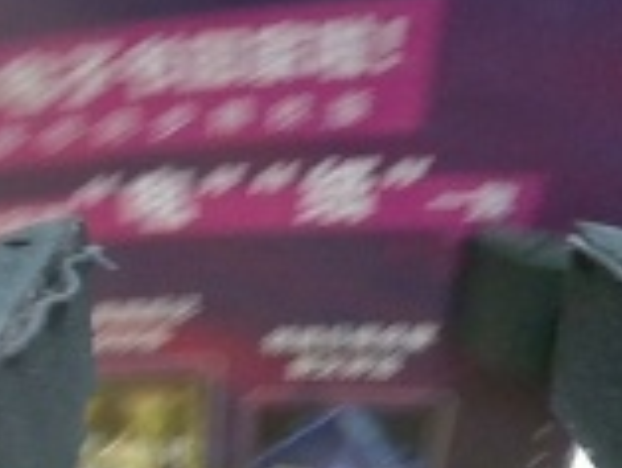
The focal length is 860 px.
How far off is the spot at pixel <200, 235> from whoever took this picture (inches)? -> Maybe 6.0 in.
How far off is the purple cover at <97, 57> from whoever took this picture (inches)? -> Maybe 5.4 in.
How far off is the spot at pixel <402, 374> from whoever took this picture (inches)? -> Maybe 6.5 in.
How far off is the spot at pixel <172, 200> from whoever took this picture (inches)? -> Maybe 5.9 in.
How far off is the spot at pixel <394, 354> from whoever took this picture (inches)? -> Maybe 6.4 in.
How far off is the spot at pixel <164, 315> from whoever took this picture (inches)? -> Maybe 6.3 in.
